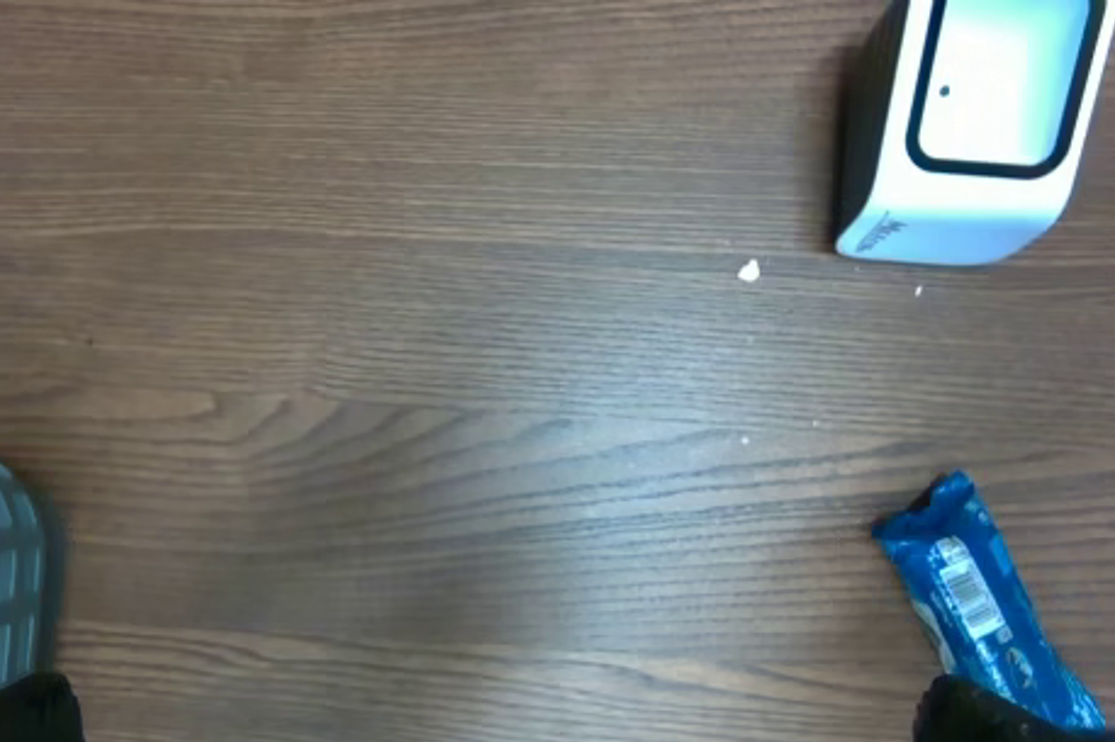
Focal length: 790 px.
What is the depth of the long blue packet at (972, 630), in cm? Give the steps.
Real size ~ 4.7 cm
Endpoints: (937, 650), (1028, 599)
Size in pixels = sqrt((1028 - 937)**2 + (650 - 599)**2) = 104 px
Distance from the camera = focal length * real size / size in pixels = 790 * 4.7 / 104 = 35.7 cm
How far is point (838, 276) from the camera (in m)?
0.414
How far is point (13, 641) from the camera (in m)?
0.343
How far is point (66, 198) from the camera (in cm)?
42.6
